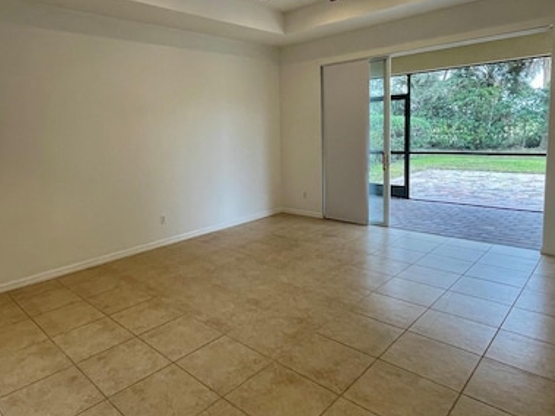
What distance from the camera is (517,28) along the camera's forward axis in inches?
168

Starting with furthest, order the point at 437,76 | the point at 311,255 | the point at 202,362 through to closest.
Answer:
the point at 437,76 > the point at 311,255 > the point at 202,362

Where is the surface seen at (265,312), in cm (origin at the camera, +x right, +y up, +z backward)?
(-14, -83, -317)

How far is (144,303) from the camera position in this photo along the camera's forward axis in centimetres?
324

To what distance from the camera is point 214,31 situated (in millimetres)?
4761

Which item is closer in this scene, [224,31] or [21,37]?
[21,37]

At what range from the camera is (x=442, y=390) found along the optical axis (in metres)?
2.39

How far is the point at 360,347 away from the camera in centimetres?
274

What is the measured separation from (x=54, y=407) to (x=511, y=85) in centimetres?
1063

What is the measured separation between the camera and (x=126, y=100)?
4.09 meters

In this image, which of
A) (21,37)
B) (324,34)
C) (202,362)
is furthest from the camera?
(324,34)

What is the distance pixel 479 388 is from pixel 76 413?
7.33 ft

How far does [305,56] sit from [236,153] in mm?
1908

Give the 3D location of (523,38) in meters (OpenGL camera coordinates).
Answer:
(4.03, 2.91, -6.78)

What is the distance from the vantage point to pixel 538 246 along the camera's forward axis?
16.3 ft

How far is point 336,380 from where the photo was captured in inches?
94.5

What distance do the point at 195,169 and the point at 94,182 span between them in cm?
147

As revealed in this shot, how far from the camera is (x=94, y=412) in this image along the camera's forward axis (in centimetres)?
201

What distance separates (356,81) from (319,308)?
11.7ft

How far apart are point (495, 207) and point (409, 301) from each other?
4685 millimetres

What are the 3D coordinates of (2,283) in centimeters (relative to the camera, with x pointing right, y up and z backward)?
(-271, -73, -334)

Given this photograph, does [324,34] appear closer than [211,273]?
No

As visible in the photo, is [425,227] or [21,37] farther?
[425,227]
